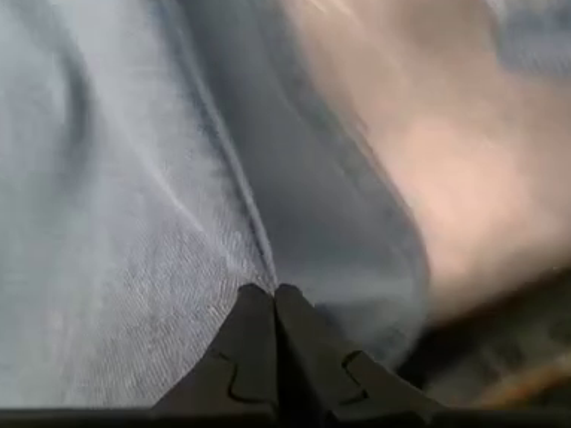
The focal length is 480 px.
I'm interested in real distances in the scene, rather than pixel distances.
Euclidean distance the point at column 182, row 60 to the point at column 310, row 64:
5 cm.
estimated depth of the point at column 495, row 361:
19 cm.
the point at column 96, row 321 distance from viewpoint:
19 cm.
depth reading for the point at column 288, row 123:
18 cm.
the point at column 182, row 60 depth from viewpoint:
16 cm.
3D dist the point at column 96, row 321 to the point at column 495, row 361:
16 cm.
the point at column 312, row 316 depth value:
9 cm.
